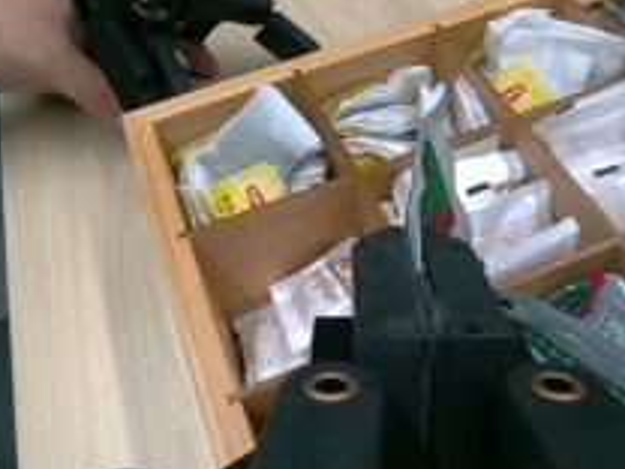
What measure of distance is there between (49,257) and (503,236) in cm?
23.1

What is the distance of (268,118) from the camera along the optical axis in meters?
0.275

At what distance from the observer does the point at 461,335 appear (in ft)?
0.252

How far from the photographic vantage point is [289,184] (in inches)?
10.86

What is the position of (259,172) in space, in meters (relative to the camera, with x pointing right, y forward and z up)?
(-0.021, 0.272, 0.025)

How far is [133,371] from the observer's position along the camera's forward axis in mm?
298

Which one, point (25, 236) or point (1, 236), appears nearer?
point (25, 236)

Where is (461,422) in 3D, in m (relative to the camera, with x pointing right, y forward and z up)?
(0.018, 0.079, -0.023)

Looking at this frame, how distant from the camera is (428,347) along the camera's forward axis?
0.080m

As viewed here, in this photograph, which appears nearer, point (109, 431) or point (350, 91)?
point (109, 431)

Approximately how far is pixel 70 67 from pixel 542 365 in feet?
1.082

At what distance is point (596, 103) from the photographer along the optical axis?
264mm

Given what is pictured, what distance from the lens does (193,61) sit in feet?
1.322

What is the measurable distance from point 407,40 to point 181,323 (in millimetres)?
170

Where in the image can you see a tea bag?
(431, 199)

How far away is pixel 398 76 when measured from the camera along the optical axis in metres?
0.303

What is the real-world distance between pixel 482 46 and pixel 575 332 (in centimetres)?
16.9
